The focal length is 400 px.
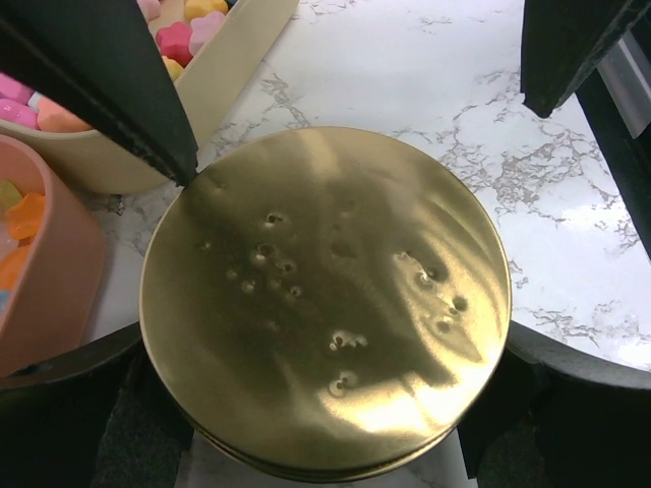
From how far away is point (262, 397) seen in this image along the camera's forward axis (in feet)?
0.243

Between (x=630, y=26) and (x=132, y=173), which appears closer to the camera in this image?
(x=630, y=26)

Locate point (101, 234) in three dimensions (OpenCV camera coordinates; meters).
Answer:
(-0.091, -0.004, 0.157)

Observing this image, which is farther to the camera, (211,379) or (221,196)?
(221,196)

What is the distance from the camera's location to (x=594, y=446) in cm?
6.1

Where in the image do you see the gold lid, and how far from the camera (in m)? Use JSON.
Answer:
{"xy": [326, 295], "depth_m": 0.084}

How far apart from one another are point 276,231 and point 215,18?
0.142 metres

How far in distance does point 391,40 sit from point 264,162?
0.168 meters

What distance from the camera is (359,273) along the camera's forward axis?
0.086 m

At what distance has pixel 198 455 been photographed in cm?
13.1

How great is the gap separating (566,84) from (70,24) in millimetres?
95

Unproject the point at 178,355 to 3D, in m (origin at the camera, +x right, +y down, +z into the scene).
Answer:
(-0.030, 0.022, 0.078)

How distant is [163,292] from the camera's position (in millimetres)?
85

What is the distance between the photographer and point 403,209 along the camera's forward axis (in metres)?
0.094

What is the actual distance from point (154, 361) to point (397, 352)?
48mm

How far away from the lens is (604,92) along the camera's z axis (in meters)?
0.233

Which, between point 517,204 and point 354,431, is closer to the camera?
point 354,431

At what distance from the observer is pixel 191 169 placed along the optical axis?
0.099m
